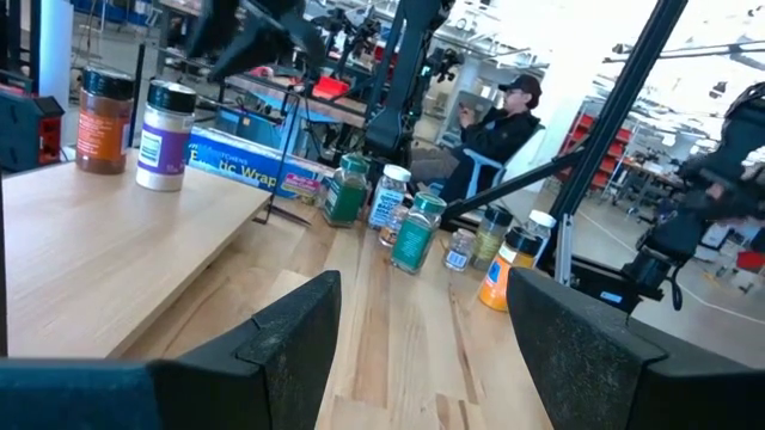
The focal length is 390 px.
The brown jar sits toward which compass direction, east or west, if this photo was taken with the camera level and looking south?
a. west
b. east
b
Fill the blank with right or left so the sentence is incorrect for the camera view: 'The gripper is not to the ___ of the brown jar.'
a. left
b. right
b
